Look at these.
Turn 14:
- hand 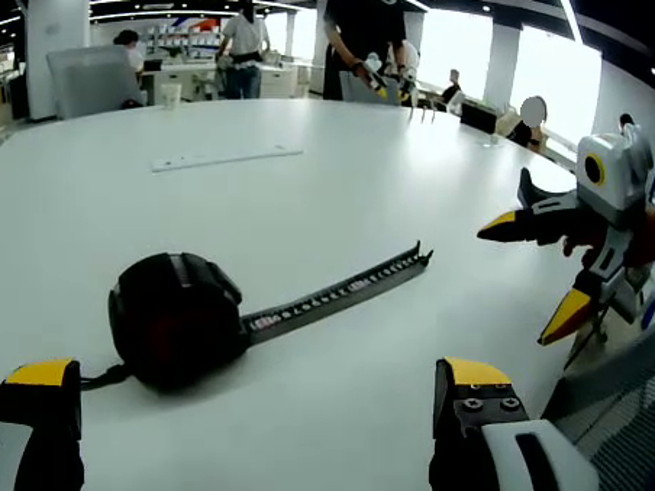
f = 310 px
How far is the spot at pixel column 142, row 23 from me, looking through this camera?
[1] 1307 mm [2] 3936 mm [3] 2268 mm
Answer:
2
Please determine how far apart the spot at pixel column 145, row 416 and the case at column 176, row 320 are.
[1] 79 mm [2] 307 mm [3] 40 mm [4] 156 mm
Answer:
1
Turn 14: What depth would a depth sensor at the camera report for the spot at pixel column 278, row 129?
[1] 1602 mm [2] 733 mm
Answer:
2
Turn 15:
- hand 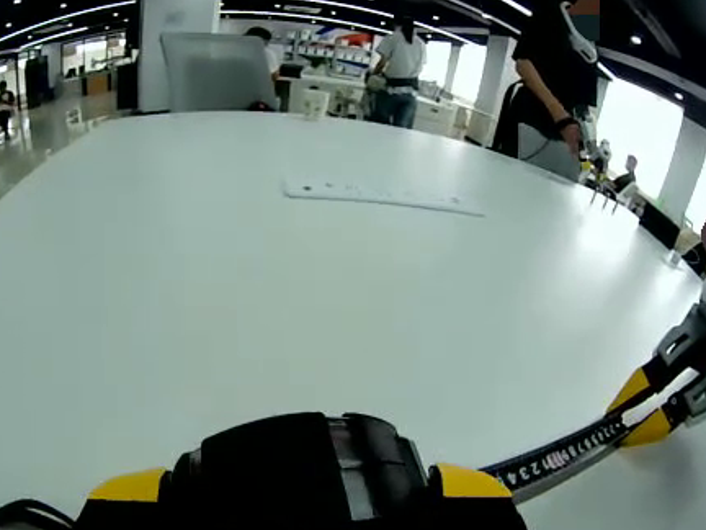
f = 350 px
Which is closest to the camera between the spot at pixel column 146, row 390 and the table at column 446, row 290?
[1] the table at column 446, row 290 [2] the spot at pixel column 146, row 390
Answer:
2
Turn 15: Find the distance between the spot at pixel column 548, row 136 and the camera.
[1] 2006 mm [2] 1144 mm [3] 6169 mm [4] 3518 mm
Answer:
2
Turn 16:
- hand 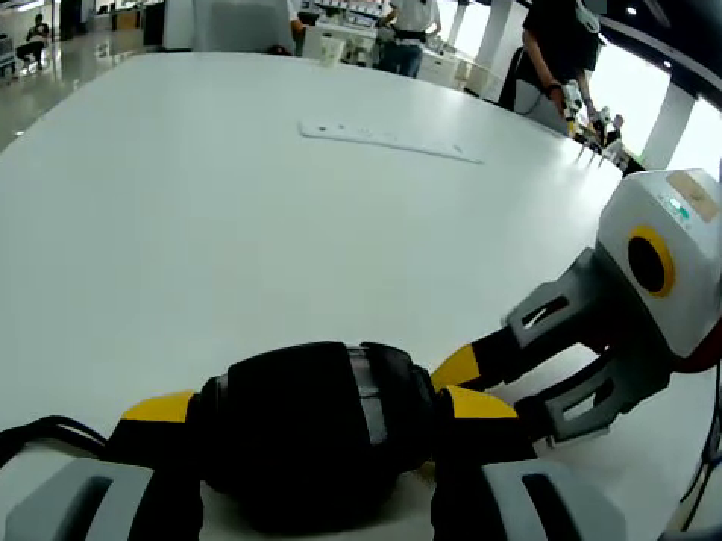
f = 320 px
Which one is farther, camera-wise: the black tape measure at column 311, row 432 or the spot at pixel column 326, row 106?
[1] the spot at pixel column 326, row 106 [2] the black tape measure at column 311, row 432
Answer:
1
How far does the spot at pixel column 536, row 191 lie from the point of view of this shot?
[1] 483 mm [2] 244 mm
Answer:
1
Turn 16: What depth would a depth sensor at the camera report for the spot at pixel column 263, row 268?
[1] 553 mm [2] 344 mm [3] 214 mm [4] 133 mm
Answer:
3
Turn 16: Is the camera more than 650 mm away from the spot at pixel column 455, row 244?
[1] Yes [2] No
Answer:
2
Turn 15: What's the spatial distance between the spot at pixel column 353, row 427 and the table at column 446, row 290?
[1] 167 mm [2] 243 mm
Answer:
2
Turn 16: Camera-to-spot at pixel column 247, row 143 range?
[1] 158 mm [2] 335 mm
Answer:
2
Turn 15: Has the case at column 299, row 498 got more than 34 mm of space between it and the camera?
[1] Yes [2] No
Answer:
1
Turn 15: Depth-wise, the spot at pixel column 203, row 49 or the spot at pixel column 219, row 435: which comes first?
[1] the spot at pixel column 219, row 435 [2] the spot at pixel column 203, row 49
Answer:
1
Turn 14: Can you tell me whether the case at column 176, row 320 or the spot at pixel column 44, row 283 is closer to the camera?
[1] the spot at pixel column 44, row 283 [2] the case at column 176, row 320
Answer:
2
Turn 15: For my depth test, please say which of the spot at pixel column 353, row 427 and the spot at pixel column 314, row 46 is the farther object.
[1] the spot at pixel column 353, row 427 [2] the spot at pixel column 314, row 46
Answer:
2
